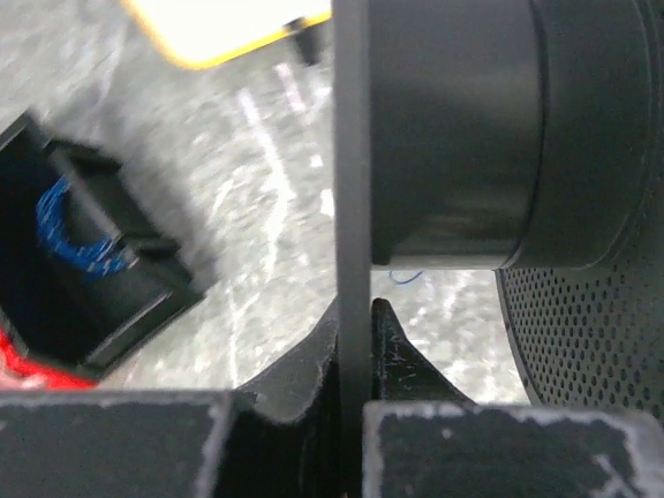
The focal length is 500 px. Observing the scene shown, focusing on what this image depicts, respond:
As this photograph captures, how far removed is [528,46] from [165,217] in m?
0.40

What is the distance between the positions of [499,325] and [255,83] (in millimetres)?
284

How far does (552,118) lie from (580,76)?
10mm

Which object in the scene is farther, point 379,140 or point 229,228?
point 229,228

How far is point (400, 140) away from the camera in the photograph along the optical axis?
100mm

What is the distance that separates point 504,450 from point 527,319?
0.465 feet

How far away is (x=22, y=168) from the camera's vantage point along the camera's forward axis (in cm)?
41.8

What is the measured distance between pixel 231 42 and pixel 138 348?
272 mm

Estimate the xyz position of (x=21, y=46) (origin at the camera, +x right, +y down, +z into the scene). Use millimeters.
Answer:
(-280, -184, 480)

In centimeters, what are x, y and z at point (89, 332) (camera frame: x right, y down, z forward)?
(-20.7, 7.2, 45.2)

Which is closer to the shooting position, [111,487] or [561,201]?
[111,487]

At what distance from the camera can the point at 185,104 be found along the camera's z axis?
0.44 m

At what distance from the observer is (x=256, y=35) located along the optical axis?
1.297ft

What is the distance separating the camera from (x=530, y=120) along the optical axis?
0.325 feet

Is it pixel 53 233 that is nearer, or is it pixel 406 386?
pixel 406 386

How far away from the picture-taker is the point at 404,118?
0.10 m

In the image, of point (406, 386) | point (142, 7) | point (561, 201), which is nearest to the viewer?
point (406, 386)

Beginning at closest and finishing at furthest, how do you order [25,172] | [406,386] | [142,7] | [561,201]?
[406,386] < [561,201] < [142,7] < [25,172]

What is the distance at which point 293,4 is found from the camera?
0.38 meters

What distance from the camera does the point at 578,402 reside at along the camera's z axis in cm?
13.0

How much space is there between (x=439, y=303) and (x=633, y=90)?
30.6 cm

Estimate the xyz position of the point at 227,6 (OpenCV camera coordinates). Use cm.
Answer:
(-7.6, -18.0, 37.6)

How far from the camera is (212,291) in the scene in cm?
44.0
